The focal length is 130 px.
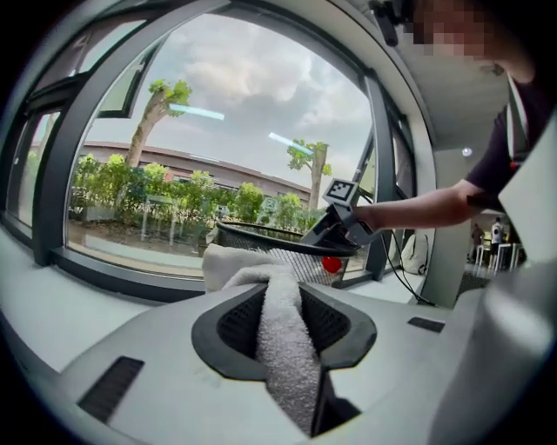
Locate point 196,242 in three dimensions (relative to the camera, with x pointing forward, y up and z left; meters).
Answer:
(0.468, -0.084, 0.337)

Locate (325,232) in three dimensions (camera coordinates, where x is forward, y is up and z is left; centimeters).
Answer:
(27.7, -2.5, -9.8)

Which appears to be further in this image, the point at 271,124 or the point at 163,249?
the point at 271,124

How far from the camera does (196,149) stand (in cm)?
44.6

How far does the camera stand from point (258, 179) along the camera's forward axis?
1.864 ft

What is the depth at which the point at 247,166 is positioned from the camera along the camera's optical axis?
54.3 centimetres

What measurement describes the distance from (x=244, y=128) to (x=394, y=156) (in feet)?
3.27

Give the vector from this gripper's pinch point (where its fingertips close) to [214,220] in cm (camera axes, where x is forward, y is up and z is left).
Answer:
(38.5, 5.6, 27.5)

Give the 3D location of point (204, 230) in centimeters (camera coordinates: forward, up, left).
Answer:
(48.0, -3.9, 30.6)

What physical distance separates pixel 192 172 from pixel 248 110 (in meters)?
0.40

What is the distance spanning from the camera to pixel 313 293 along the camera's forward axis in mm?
82

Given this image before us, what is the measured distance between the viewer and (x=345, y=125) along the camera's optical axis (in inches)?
29.80

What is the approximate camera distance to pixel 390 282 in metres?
0.70

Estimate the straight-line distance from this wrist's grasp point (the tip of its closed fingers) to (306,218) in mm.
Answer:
588

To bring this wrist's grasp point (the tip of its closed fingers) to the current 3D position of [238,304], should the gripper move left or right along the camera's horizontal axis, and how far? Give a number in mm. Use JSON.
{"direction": "left", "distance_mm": 32}

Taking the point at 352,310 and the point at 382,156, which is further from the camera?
the point at 382,156

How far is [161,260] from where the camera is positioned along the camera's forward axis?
1.292ft

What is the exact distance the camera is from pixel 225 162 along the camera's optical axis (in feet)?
1.65

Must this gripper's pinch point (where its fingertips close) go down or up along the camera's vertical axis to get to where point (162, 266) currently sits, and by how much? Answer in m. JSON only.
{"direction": "down", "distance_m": 0.116}

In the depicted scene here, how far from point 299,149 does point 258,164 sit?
25.1 cm

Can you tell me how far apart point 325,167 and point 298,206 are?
1.001 ft

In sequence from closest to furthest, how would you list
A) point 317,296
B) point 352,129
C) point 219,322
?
point 219,322 → point 317,296 → point 352,129

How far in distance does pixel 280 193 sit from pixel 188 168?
0.41 meters

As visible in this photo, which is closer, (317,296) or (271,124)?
(317,296)

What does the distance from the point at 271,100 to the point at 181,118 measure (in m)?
0.45

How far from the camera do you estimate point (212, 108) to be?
449mm

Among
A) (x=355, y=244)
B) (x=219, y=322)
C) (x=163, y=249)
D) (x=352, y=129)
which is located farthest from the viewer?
(x=352, y=129)
